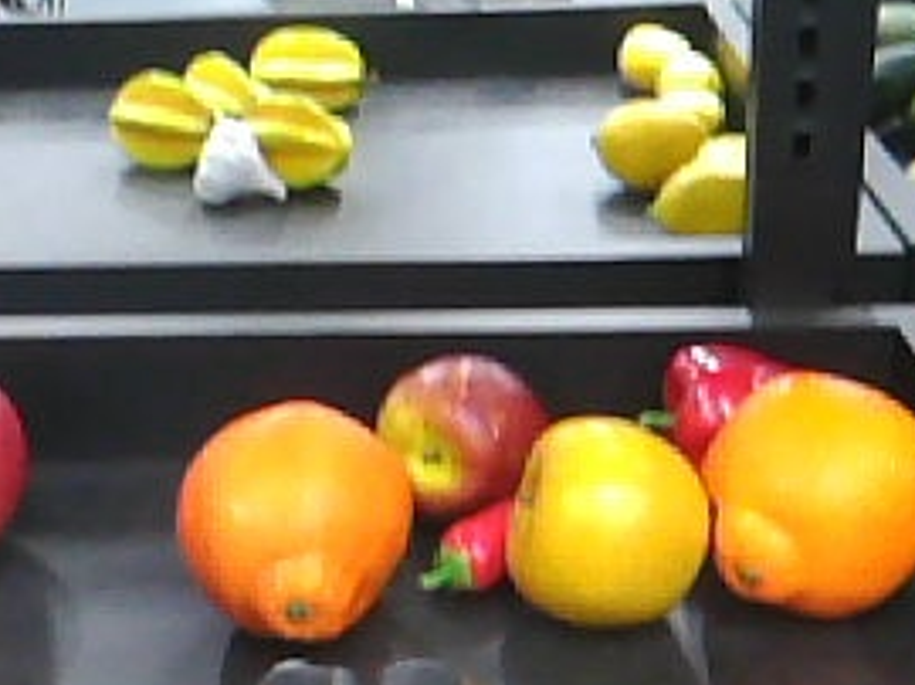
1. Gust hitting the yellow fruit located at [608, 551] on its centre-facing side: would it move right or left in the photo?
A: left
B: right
B
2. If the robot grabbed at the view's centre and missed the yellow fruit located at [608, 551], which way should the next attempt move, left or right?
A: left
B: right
B
